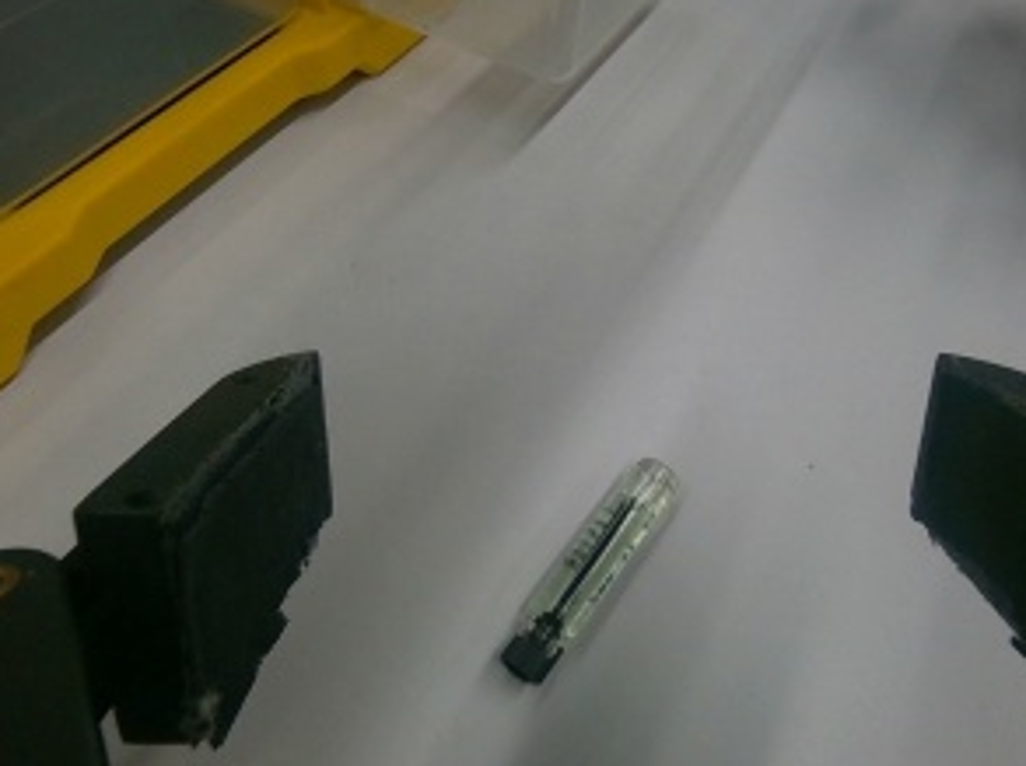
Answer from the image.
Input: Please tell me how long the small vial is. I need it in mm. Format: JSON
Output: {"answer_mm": 53}
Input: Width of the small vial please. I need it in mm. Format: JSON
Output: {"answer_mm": 12}
